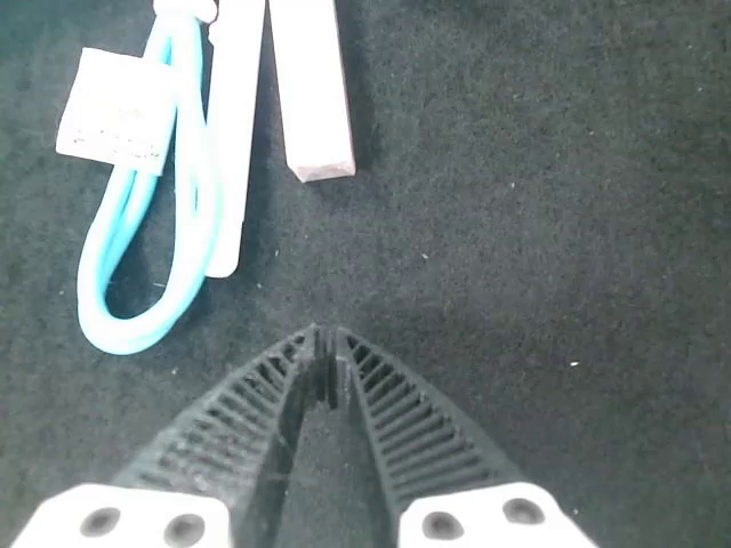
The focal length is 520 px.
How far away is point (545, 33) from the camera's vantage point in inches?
5.71

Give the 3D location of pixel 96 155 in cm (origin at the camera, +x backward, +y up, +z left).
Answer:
(-15.2, 3.4, 7.7)

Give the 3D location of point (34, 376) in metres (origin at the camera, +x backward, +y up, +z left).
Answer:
(-0.154, -0.031, 0.096)

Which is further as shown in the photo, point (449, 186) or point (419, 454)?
point (449, 186)

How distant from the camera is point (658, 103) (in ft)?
0.469

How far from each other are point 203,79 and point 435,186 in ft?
0.254

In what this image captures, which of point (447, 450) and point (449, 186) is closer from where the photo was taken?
point (447, 450)

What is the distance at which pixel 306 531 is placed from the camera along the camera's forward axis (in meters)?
0.144

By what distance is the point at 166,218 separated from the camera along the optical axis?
0.151m

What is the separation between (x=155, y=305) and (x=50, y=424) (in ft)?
0.160

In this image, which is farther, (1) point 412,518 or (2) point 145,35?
(2) point 145,35

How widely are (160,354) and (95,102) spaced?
7.7cm

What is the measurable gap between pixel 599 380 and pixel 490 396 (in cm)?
2.9

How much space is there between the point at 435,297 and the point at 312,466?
5.9 cm

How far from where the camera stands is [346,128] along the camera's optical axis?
138mm

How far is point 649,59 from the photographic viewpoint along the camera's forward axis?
144 millimetres

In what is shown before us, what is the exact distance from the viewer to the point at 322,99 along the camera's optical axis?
13.9 centimetres

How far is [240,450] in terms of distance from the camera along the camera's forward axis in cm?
8.8

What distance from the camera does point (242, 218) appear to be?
0.488 ft

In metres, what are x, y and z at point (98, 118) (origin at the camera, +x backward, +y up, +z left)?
(-0.153, 0.045, 0.076)

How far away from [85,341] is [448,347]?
10.6 centimetres
